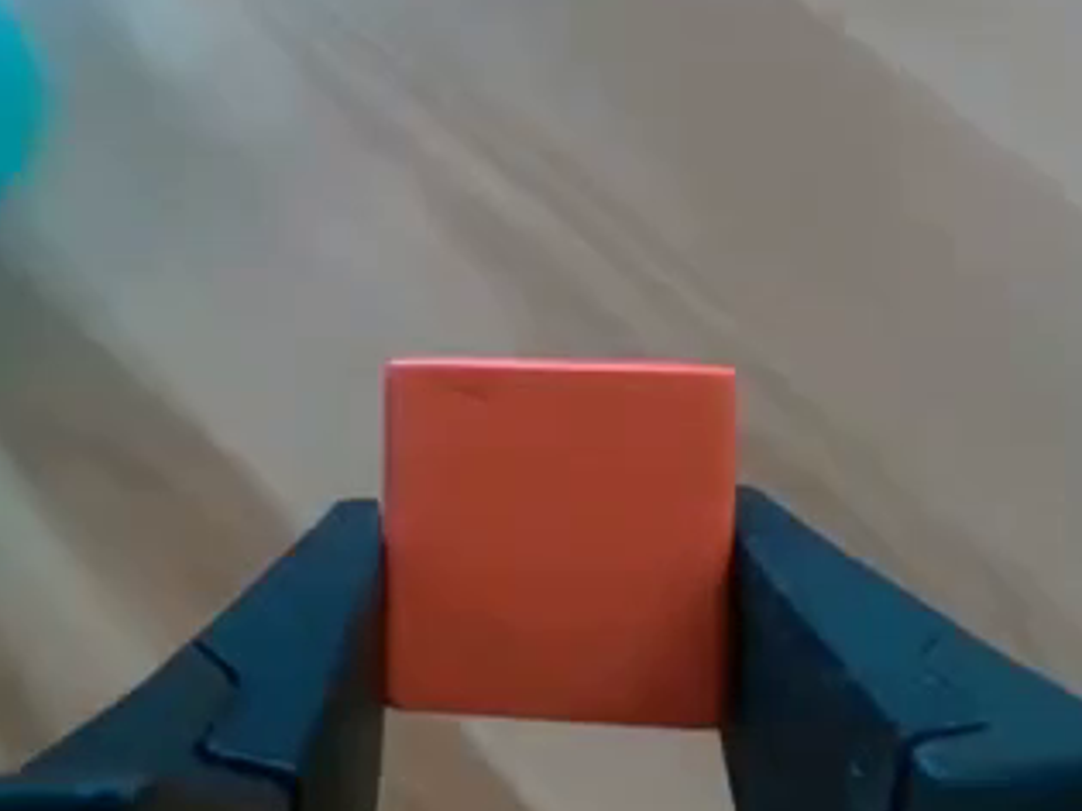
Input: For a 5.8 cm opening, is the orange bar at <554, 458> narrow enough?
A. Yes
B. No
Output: A.
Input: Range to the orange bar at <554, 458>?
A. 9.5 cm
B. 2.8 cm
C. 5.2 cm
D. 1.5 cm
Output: A.
